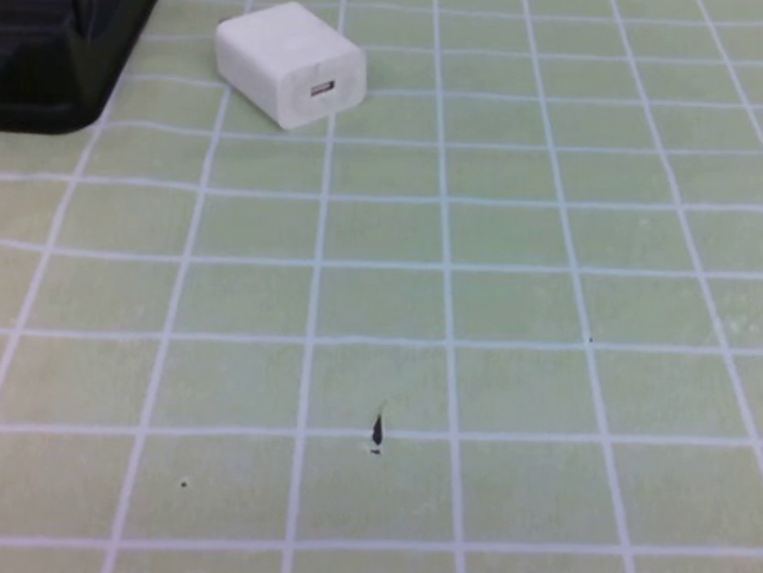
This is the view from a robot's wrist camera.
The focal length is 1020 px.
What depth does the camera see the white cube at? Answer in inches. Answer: It's 17.6 inches away.
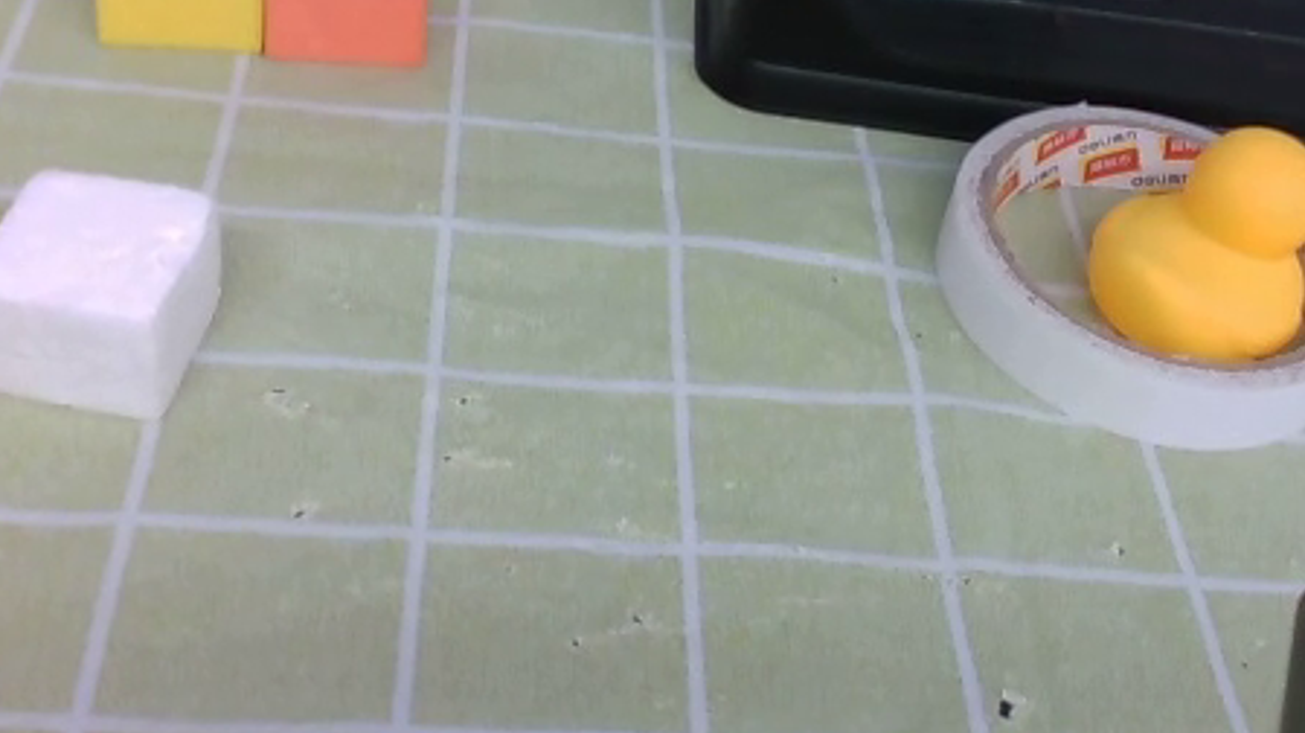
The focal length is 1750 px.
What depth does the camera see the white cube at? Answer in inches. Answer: It's 12.7 inches away.
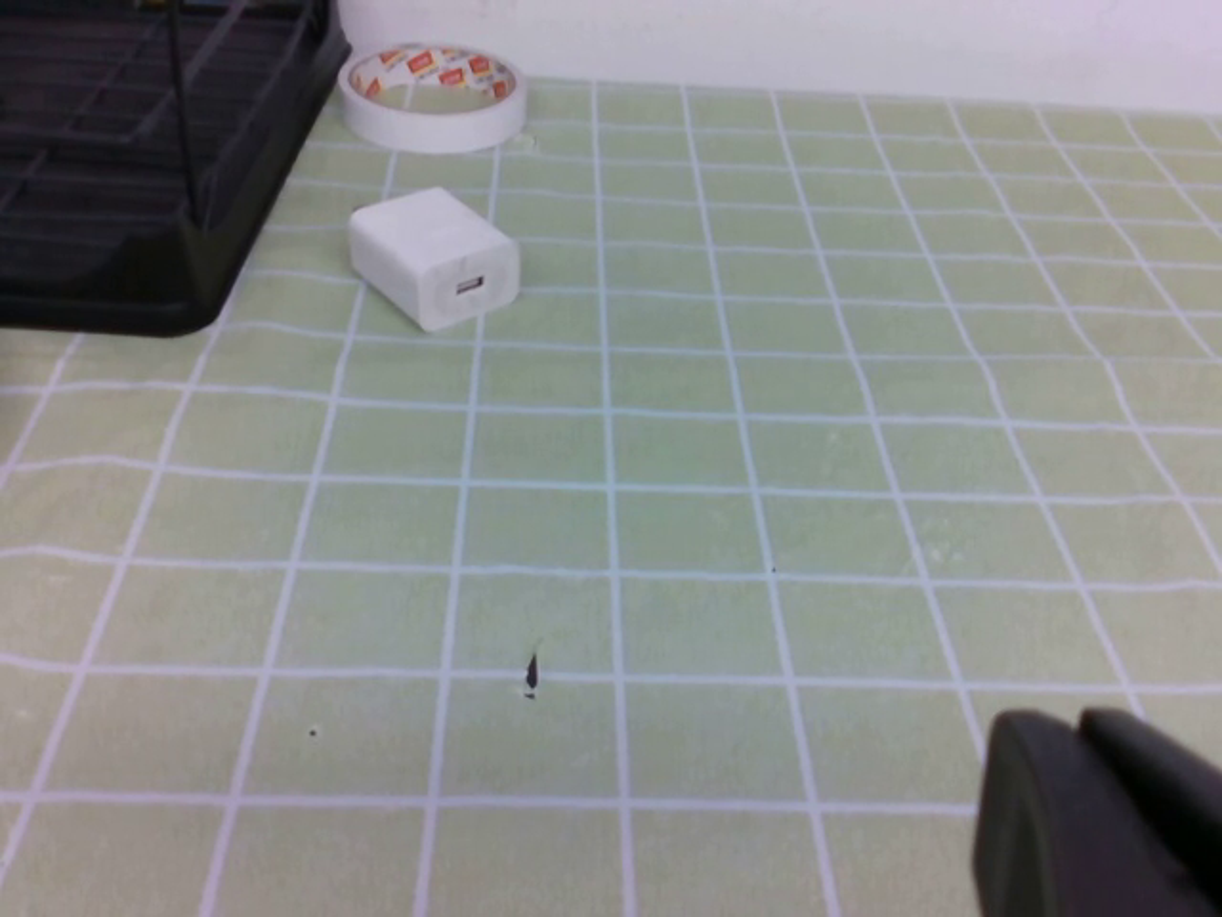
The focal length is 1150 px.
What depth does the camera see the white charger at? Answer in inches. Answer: It's 17.6 inches away.
